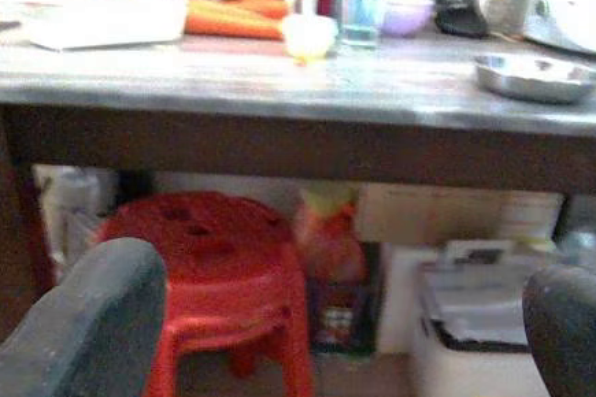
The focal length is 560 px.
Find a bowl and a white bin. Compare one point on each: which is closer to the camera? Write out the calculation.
Bowl: pixel (308, 33), depth ≈ 73.9 cm
White bin: pixel (461, 386), depth ≈ 108.0 cm
Comparison: 73.9 < 108.0
Answer: bowl
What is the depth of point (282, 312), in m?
0.835
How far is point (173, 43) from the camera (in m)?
0.802
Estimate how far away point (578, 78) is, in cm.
67.1
